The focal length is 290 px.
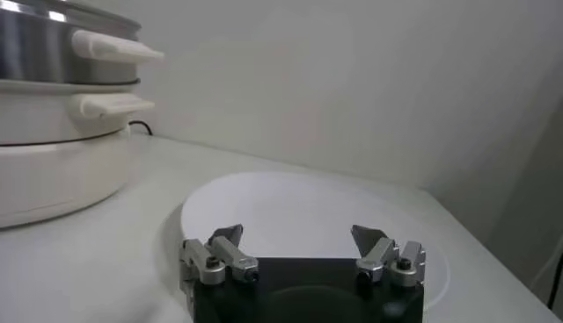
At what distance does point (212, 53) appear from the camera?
600 mm

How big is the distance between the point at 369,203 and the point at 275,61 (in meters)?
0.339

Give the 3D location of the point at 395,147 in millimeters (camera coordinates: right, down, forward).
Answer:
(240, -34, 623)

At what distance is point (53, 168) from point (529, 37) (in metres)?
0.766

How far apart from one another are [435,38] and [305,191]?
39.0 centimetres

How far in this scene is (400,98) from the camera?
0.590 metres

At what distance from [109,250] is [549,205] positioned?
82.2 cm

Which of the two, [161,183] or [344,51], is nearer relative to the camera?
[161,183]

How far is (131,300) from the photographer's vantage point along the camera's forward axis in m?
0.234

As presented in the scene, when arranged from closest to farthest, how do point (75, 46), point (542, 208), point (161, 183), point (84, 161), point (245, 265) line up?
point (245, 265)
point (75, 46)
point (84, 161)
point (161, 183)
point (542, 208)

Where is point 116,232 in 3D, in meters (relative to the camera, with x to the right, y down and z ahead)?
(-0.184, 0.076, 0.313)

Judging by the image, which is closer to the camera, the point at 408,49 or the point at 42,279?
the point at 42,279

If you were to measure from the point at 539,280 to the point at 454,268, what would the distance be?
0.264 m

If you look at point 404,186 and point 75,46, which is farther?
point 404,186

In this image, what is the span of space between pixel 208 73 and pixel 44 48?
37.6 cm

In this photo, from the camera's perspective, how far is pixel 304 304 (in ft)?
0.416

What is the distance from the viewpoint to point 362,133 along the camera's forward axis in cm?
62.1

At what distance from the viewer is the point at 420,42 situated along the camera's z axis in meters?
0.552

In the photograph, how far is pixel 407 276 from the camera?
14.4 cm

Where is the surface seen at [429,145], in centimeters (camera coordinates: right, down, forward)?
(31.0, -3.7, 61.4)

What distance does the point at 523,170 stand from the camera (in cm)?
60.7

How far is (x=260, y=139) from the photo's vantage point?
2.117 feet

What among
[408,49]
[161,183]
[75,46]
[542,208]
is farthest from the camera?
[542,208]
